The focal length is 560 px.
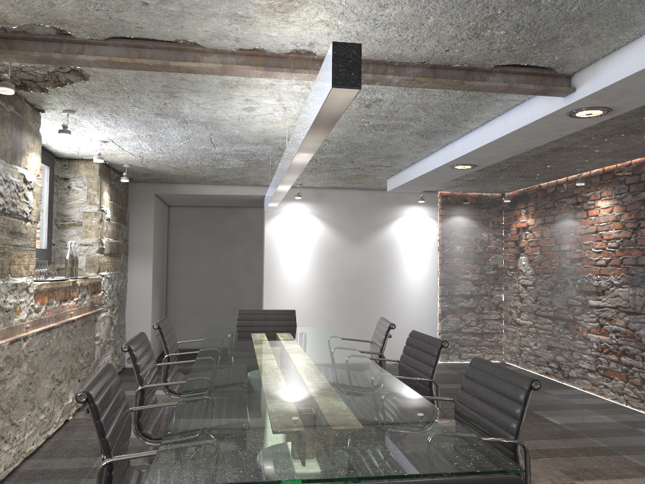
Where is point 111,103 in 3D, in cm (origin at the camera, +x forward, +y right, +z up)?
(333, -126, 82)

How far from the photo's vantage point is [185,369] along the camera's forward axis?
6.34m

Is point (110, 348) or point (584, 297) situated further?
point (110, 348)

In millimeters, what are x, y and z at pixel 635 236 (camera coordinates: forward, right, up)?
(3553, 1993, 38)

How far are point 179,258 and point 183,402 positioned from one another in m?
6.09

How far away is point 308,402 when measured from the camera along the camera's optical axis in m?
2.01

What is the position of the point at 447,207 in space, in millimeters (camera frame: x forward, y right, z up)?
(6743, 1509, 414)

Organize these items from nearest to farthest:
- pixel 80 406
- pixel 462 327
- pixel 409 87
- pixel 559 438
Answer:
1. pixel 409 87
2. pixel 559 438
3. pixel 80 406
4. pixel 462 327

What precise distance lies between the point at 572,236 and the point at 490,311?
1.54 metres

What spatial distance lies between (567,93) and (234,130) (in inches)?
86.8

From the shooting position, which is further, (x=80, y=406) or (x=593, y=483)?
(x=80, y=406)

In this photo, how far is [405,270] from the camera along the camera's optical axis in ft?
22.8

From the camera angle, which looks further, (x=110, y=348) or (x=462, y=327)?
(x=462, y=327)

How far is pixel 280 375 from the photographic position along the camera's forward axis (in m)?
2.48

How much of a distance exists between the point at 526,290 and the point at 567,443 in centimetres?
142

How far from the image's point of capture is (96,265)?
511 centimetres

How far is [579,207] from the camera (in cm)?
414

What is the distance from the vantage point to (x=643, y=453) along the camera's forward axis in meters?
3.45

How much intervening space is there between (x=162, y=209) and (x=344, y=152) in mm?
3469

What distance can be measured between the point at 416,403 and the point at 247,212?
628 cm

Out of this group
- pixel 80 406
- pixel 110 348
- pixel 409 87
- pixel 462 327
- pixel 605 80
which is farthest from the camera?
pixel 462 327

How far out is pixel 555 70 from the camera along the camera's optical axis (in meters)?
2.71

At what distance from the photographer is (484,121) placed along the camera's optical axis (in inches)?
143
